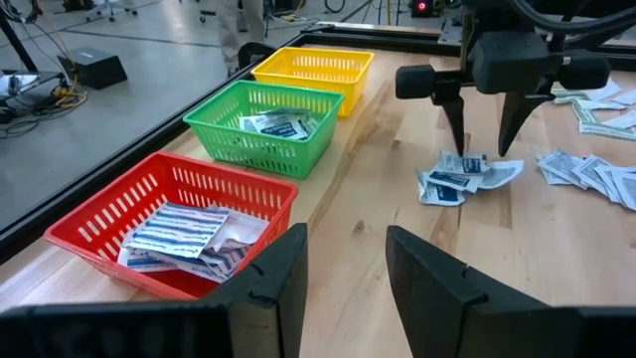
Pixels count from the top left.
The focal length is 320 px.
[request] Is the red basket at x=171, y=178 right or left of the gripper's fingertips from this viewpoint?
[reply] left
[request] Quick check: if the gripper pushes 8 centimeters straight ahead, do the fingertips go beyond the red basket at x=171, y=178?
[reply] no
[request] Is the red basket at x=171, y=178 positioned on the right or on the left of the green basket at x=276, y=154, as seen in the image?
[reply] left
